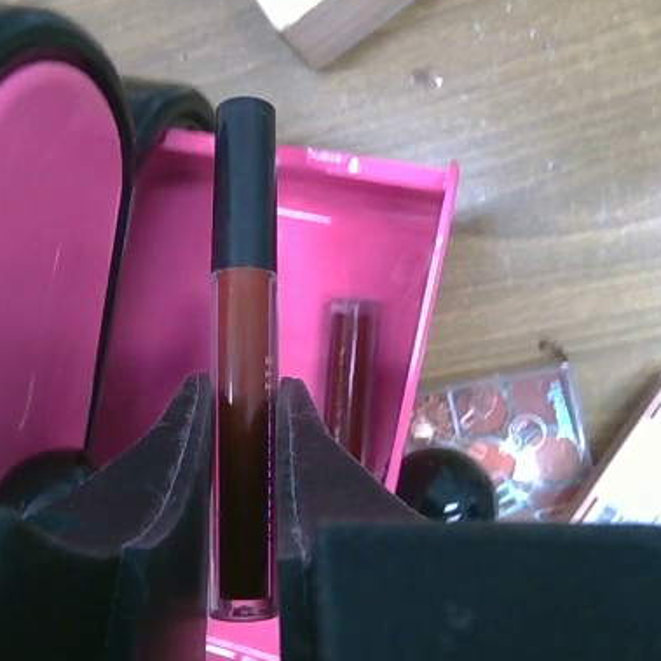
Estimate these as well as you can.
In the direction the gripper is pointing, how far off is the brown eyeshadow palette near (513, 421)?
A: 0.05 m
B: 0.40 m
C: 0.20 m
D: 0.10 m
A
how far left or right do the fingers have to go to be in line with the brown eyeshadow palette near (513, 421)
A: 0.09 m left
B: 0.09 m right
B
